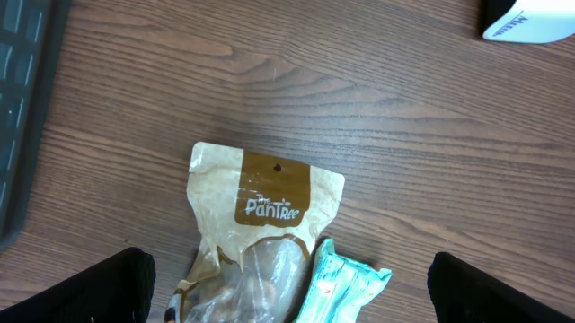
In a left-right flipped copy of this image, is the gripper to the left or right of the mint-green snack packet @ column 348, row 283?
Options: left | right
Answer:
right
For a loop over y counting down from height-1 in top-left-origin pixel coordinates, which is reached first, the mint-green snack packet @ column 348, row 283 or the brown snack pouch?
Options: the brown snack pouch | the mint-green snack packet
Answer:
the mint-green snack packet
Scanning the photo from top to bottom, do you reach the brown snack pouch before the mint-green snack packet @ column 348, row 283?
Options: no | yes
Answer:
yes
